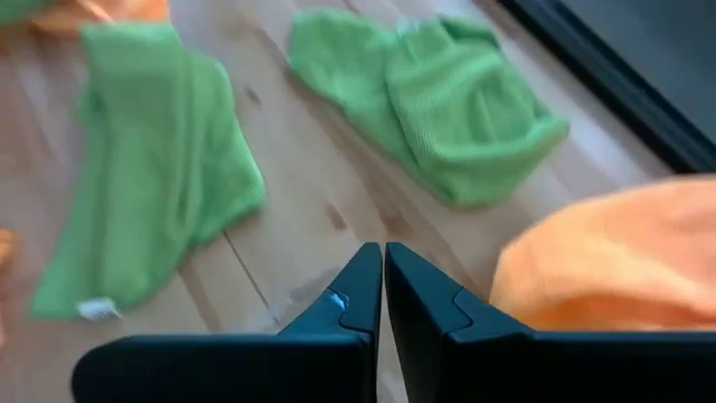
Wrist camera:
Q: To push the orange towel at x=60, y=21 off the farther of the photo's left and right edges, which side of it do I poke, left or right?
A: left
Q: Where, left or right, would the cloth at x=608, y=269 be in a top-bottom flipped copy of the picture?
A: right
